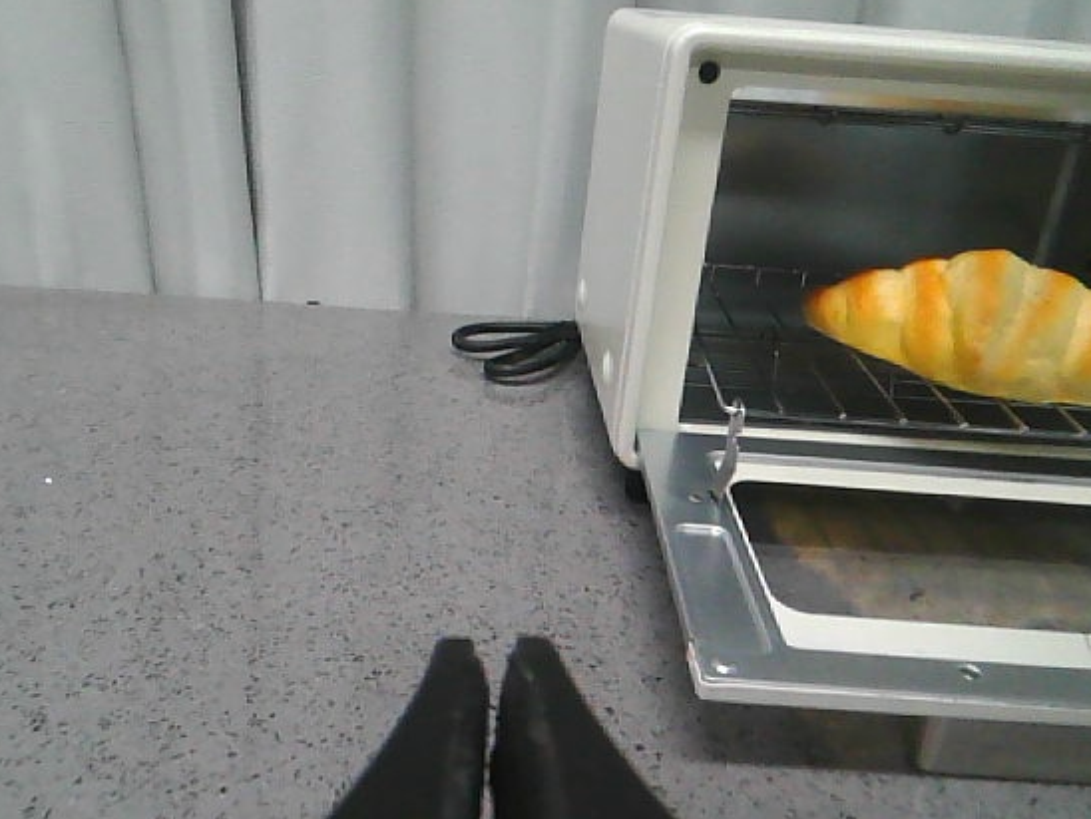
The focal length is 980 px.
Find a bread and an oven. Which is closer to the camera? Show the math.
Bread: at (984, 321), depth ≈ 37.4 cm
Oven: at (890, 541), depth ≈ 43.5 cm
Comparison: 37.4 < 43.5
Closer: bread
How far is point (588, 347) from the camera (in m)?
0.53
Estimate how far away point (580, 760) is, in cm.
8.4
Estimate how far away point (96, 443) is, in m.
0.48
